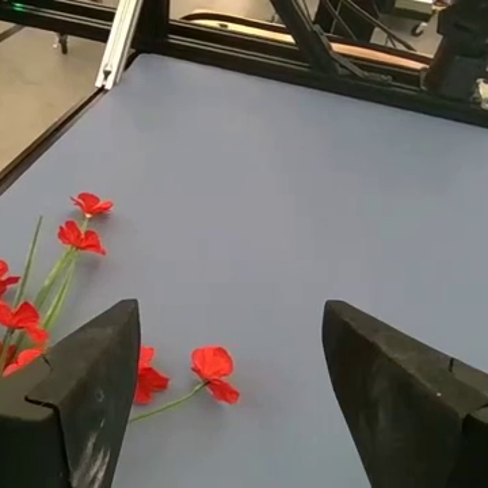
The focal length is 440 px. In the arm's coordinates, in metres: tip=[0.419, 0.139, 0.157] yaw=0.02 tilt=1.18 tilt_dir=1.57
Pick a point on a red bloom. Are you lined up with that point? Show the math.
Red bloom: at (212, 359)
Spot straight below the gripper: below the image
Gap right in the image: about 0.006 m
Gap up in the image: about 0.069 m
Image right, in the arm's axes = (cos(yaw), sin(yaw)) = (cos(0.02), sin(0.02)) = (1.000, 0.020)
Image up, in the arm's axes = (-sin(yaw), cos(yaw)) = (-0.020, 1.000)
Move = gap right * image right + gap up * image up = 0.006 * (1.000, 0.020) + 0.069 * (-0.020, 1.000) = (0.005, 0.069) m
Goal = tip + move = (0.419, 0.139) + (0.005, 0.069) = (0.424, 0.208) m
Length of the move = sqrt(0.005^2 + 0.069^2) = 0.069 m
Lined up (within 0.02 m)? 0.069 >= 0.02, so no
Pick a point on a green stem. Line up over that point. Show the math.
Green stem: at (174, 404)
Spot straight below the gripper: below the image
Gap right in the image: about -0.014 m
Gap up in the image: about 0.052 m
Image right, in the arm's axes = (cos(yaw), sin(yaw)) = (cos(0.02), sin(0.02)) = (1.000, 0.020)
Image up, in the arm's axes = (-sin(yaw), cos(yaw)) = (-0.020, 1.000)
Move = gap right * image right + gap up * image up = -0.014 * (1.000, 0.020) + 0.052 * (-0.020, 1.000) = (-0.015, 0.052) m
Goal = tip + move = (0.419, 0.139) + (-0.015, 0.052) = (0.404, 0.191) m
Length of the move = sqrt((-0.015)^2 + 0.052^2) = 0.054 m
Lined up to begin with (within 0.02 m)? 0.054 >= 0.02, so no
